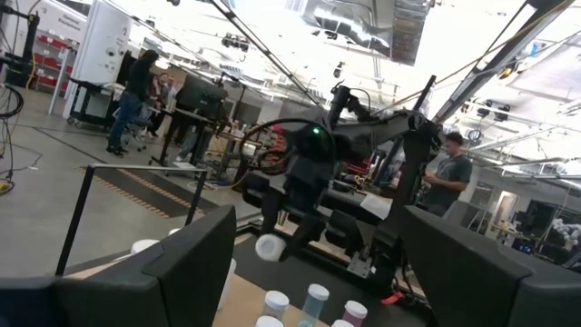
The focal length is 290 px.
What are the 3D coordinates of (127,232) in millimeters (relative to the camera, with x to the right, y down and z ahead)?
(-1052, 424, 1854)

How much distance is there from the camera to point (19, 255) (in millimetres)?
1425

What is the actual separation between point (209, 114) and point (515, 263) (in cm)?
368.7

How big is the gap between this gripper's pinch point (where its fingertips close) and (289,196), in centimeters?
29.1

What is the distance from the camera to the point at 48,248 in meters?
1.532

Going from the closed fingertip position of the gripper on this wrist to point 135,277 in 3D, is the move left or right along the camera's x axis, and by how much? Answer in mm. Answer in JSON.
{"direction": "left", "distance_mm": 41}

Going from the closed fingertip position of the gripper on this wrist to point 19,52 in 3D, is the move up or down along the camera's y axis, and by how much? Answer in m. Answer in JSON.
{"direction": "up", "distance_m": 0.941}

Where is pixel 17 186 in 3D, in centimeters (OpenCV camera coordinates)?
(-190.1, 14.2, 200.7)

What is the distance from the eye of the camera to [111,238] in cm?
173.6

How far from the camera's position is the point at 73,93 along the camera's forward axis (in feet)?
11.855

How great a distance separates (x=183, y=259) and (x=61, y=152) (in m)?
3.562

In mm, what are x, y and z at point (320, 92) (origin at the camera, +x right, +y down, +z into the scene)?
(417, -1110, 4419)

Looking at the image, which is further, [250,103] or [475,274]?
[250,103]

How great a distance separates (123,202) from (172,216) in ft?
1.315

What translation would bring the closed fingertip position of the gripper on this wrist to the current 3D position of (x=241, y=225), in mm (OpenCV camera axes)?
(-119, 107, 515)

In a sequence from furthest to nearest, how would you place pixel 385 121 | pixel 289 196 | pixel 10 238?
pixel 10 238, pixel 385 121, pixel 289 196

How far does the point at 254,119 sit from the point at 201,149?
4.094 feet

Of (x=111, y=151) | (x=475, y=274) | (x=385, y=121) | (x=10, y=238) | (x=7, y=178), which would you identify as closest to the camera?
(x=475, y=274)

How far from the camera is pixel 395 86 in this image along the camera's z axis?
161.89 inches

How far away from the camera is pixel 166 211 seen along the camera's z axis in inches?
89.15

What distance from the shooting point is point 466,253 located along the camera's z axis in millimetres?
71

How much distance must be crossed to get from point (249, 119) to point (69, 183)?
267.1 cm

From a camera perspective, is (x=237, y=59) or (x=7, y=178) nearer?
(x=7, y=178)

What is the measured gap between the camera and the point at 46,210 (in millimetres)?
1845

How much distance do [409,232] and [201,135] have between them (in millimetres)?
3633

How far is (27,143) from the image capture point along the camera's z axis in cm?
279.0

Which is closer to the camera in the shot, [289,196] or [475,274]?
[475,274]
